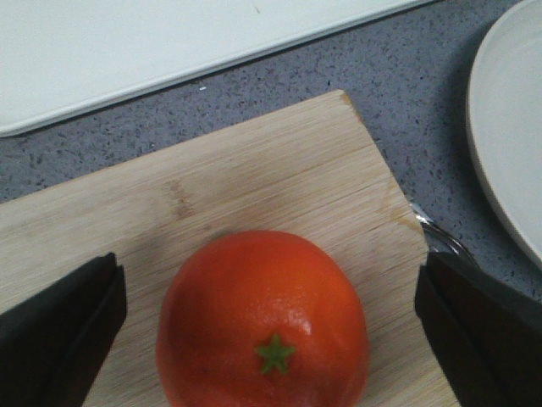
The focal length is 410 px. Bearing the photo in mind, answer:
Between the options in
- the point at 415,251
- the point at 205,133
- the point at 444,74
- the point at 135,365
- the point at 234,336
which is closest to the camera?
the point at 234,336

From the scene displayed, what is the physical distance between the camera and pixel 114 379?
16.1 centimetres

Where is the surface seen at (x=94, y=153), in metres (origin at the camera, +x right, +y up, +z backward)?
(-0.085, 0.015, -0.201)

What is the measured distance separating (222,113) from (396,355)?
14.1 centimetres

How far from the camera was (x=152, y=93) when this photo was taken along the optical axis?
8.55 inches

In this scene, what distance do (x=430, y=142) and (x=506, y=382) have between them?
0.571 feet

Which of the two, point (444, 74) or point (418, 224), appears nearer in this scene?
point (418, 224)

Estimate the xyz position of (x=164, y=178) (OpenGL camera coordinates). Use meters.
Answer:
(-0.048, 0.003, -0.188)

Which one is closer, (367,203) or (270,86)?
(367,203)

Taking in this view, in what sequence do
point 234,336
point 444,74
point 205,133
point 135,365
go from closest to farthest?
point 234,336
point 135,365
point 205,133
point 444,74

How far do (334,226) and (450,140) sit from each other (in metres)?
0.092

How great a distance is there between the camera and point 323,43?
241mm

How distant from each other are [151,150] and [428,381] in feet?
0.527

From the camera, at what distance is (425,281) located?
9.8 cm

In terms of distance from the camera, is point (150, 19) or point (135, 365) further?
point (150, 19)

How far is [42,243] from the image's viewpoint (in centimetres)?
17.2

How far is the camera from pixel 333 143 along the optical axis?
20.3cm

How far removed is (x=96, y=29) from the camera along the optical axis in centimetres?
22.4

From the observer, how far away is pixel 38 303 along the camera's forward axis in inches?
2.90

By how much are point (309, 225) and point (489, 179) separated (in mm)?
87

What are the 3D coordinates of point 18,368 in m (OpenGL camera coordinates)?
(-0.039, -0.028, -0.064)

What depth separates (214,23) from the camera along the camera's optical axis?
233 millimetres

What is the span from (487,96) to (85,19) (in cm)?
22.4
